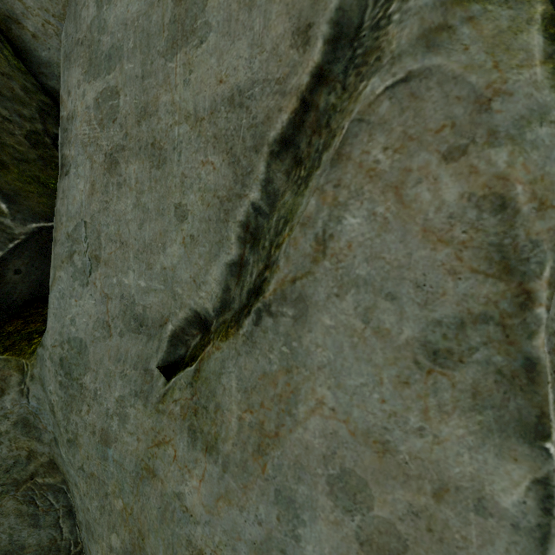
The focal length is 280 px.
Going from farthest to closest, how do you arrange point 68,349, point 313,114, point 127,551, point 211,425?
point 68,349 > point 127,551 > point 211,425 > point 313,114

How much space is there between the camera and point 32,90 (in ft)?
6.72

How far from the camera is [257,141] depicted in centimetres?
87

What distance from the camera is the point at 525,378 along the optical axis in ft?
1.86

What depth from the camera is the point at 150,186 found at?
3.53ft

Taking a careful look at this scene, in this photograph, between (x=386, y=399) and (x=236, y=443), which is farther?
(x=236, y=443)

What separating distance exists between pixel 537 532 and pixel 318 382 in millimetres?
505

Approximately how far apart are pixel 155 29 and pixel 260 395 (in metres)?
1.32

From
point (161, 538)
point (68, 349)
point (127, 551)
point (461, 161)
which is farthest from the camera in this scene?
point (68, 349)

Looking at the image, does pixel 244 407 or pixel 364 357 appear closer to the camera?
pixel 364 357

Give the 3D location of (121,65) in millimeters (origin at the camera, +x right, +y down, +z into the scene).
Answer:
(-619, -843, 1104)

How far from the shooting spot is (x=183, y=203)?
1014 mm

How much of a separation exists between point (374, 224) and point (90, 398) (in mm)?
1335

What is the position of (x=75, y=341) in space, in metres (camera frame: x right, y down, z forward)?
(-0.91, 0.29, 1.25)

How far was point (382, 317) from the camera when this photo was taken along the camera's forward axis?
2.18ft

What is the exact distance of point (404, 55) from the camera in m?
0.65

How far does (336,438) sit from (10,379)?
1.67m

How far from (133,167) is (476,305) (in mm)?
1231

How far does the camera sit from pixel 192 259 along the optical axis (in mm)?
1015

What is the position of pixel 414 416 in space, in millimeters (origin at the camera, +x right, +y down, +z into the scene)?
(313, 319, 635)

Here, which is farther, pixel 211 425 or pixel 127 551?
pixel 127 551

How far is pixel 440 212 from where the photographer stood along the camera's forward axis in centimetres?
62

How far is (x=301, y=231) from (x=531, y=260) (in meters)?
0.50
